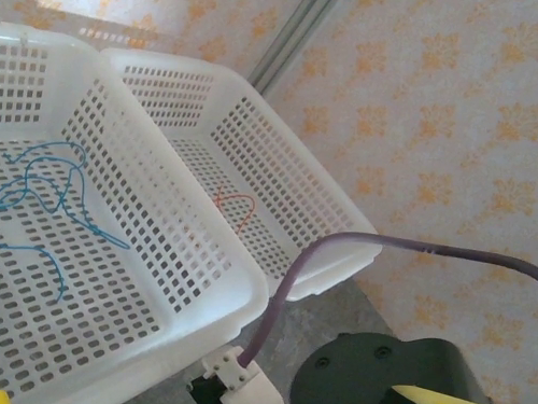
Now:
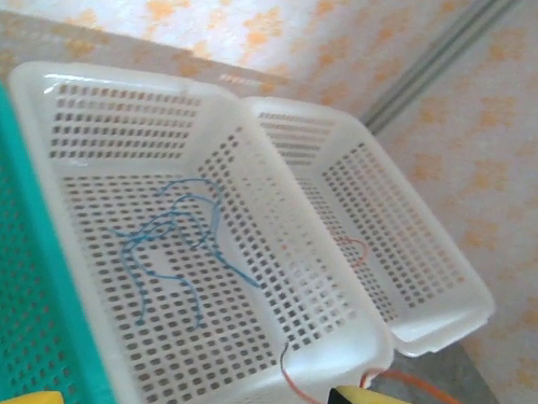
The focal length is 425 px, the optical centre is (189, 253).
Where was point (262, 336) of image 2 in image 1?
[140, 302]
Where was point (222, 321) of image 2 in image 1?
[91, 290]
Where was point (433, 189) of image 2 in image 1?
[323, 141]
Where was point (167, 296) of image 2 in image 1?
[22, 270]
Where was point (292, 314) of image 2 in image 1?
[170, 273]
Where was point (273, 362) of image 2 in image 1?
[155, 328]
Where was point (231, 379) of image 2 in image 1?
[104, 352]
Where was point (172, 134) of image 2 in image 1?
[22, 93]
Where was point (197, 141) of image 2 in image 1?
[54, 100]
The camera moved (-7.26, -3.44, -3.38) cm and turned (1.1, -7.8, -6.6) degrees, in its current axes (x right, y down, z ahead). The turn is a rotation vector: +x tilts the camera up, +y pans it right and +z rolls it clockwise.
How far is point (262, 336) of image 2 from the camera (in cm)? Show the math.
Same point in image 1: (140, 302)
Lens distortion: small
With the camera's turn undone = (140, 302) rotated by (-1.1, 7.8, 6.6) degrees = (192, 307)
Parallax in x = 192 − 262 = -70 px
Pixels from centre = 192 − 189 = 3 px
Depth = (focal length × move right − pixels from centre × move ahead) ÷ parallax = (425 × (-7.26) − 3 × (-3.38)) ÷ (-70) = (-3085.5 − (-10.14)) ÷ (-70) = -3075.36 ÷ (-70) = 43.9 cm
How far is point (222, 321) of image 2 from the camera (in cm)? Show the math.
Same point in image 1: (91, 290)
Lens distortion: small
With the camera's turn undone = (91, 290) rotated by (-1.1, 7.8, 6.6) degrees = (146, 289)
Parallax in x = 146 − 222 = -76 px
Pixels from centre = 146 − 189 = -43 px
Depth = (focal length × move right − pixels from centre × move ahead) ÷ parallax = (425 × (-7.26) − (-43) × (-3.38)) ÷ (-76) = (-3085.5 − 145.34) ÷ (-76) = -3230.84 ÷ (-76) = 42.5 cm
